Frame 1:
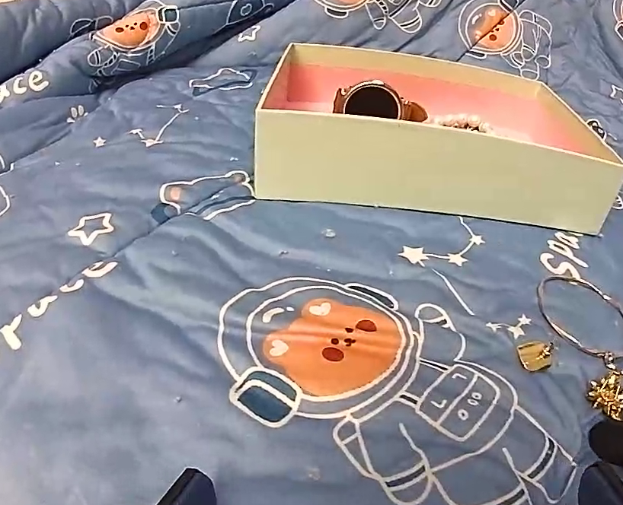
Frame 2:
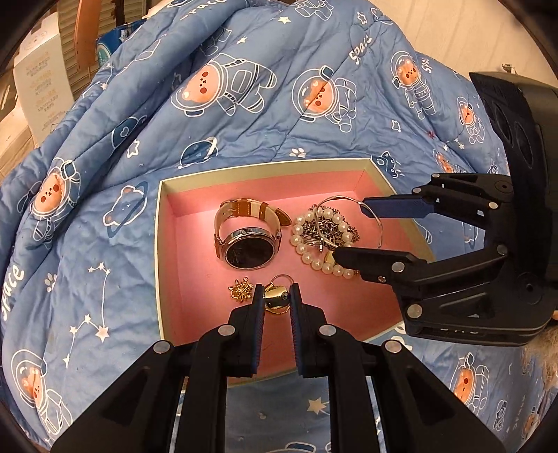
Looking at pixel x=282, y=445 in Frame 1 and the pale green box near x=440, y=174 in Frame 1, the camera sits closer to pixel x=282, y=445 in Frame 1.
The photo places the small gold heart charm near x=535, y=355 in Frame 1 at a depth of 163 mm.
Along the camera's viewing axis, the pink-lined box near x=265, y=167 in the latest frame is 171 mm out.
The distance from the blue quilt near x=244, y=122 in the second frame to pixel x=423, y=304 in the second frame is 242 mm.
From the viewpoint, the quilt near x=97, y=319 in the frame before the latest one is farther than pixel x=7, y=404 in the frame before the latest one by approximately 32 mm.
